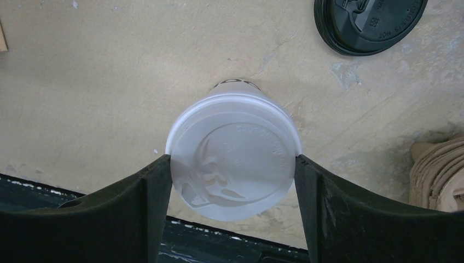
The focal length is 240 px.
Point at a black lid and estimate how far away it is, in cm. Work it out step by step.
Pixel: (363, 26)
Opposite edges: (317, 27), (413, 27)
Span in the image = 413 − 317 = 96 px
True span ≈ 8.0 cm
Distance = focal length × true span ÷ span in the image = 240 × 8.0 ÷ 96 = 20.0 cm
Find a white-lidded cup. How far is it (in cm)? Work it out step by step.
Pixel: (234, 143)
Opposite edges: (181, 197), (285, 112)
Span in the image = √((285 − 181)² + (197 − 112)²) = 134 px
True span ≈ 8.3 cm
Distance = focal length × true span ÷ span in the image = 240 × 8.3 ÷ 134 = 14.9 cm
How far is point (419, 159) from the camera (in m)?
0.23
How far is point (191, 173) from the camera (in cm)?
14.6
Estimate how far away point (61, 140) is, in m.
0.28
